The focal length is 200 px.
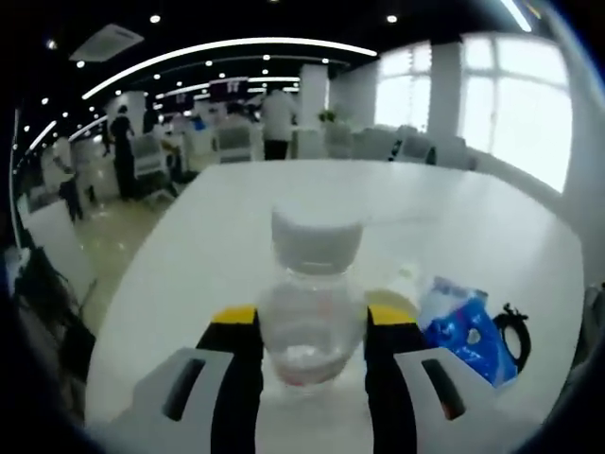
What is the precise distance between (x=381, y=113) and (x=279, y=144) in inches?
108.11

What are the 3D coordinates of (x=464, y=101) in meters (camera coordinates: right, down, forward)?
(2.143, -1.681, 1.802)

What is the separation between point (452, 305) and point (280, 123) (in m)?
2.619

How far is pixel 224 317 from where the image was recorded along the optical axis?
0.276 feet

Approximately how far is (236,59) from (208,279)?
5.511 metres

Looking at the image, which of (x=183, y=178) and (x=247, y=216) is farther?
(x=183, y=178)

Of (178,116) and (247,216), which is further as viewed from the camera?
(178,116)

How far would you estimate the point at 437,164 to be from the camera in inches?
47.31

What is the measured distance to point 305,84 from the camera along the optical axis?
15.183 feet

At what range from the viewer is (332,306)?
79 mm

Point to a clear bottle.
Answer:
(312, 294)

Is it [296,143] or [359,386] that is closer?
[359,386]

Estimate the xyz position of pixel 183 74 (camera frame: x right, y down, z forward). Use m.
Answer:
(-3.447, -3.990, 3.476)

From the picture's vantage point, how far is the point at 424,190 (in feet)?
2.152

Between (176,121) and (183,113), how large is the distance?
0.204m

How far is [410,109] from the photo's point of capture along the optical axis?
294.8 centimetres

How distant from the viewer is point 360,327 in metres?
0.083

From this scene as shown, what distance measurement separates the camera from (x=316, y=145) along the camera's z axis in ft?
9.573
